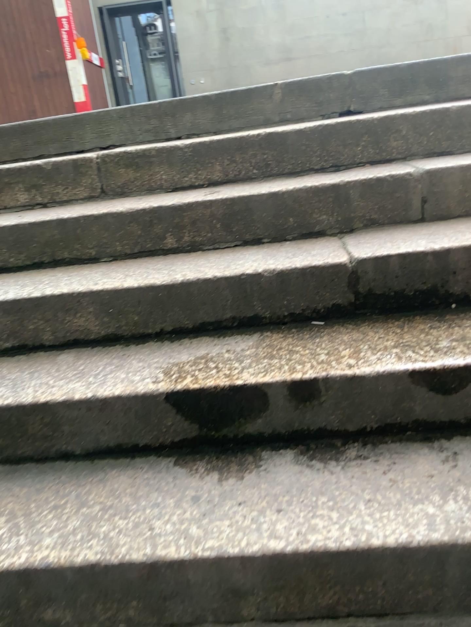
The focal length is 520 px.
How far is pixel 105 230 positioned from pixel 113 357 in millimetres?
528

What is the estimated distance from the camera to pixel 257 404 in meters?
1.23

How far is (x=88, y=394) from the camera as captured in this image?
1.27 m

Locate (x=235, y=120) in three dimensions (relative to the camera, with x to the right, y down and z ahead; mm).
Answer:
(5, -782, 2172)

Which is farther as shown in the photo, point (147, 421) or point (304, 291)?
point (304, 291)

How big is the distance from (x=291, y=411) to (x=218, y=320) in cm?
40

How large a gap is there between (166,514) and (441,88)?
1868mm

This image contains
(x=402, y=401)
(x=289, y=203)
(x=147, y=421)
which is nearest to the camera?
(x=402, y=401)

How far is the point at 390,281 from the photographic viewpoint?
144 centimetres

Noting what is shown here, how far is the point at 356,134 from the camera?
189cm

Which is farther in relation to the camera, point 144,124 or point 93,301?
point 144,124

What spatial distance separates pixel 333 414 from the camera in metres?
1.22

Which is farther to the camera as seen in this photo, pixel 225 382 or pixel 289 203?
pixel 289 203

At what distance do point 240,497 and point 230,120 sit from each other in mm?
1612

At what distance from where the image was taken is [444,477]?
3.46ft

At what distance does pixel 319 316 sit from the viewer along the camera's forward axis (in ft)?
4.84

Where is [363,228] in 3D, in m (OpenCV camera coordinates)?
(0.41, -0.25, 1.67)

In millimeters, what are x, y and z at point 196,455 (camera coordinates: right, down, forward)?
(-91, 357, 1244)

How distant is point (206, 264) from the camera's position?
1.58 metres

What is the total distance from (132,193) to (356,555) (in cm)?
149

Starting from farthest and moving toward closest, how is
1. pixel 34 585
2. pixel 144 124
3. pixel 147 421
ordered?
pixel 144 124 → pixel 147 421 → pixel 34 585

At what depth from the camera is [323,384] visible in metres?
1.18

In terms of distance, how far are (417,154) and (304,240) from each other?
0.58 metres
